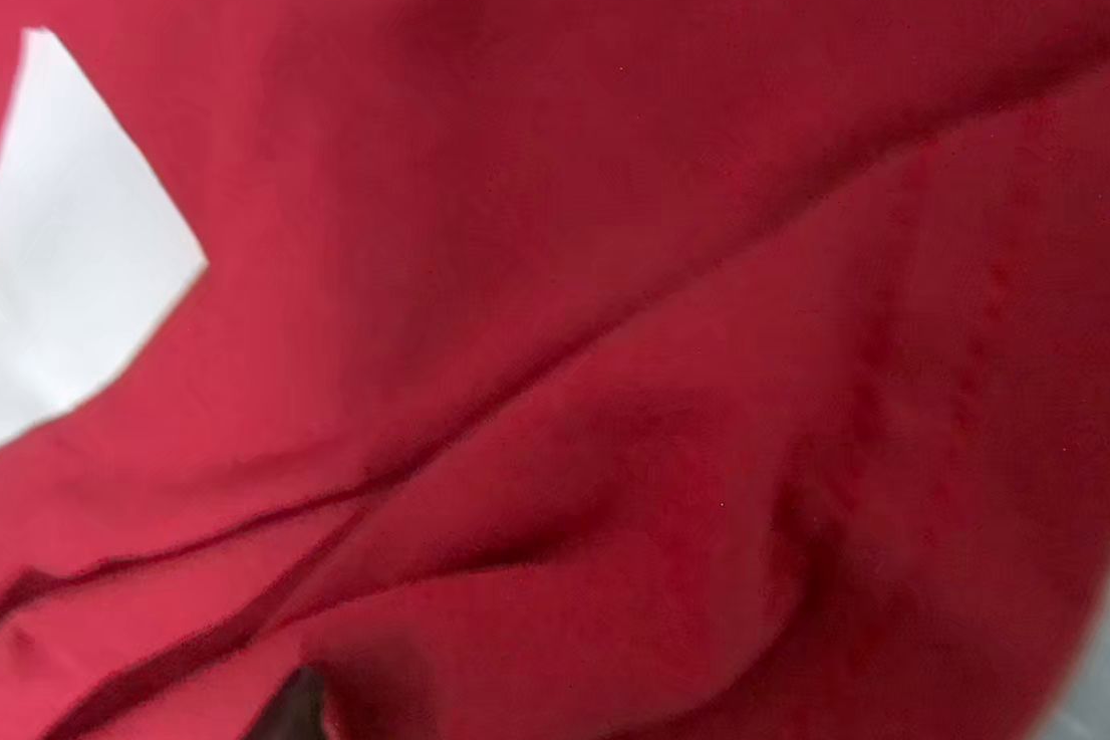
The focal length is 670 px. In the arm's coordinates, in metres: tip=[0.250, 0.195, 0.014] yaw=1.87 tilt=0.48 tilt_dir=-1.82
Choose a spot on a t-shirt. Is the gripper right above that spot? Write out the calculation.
T-shirt: pixel (516, 216)
Going straight down, the gripper lands at: (505, 665)
Error right in the picture ~ 0.000 m
Error up in the picture ~ 0.063 m
Picture right, in the arm's axes = (cos(yaw), sin(yaw)) = (cos(1.87), sin(1.87)) = (-0.295, 0.956)
Picture up, in the arm's axes = (-sin(yaw), cos(yaw)) = (-0.956, -0.295)
Move = error right * picture right + error up * picture up = 0.000 * (-0.295, 0.956) + 0.063 * (-0.956, -0.295) = (-0.060, -0.019) m
Goal = tip + move = (0.250, 0.195) + (-0.060, -0.019) = (0.190, 0.176) m
Length of the move = sqrt((-0.060)**2 + (-0.019)**2) = 0.063 m
Lined up (within 0.02 m)? 0.063 >= 0.02, so no
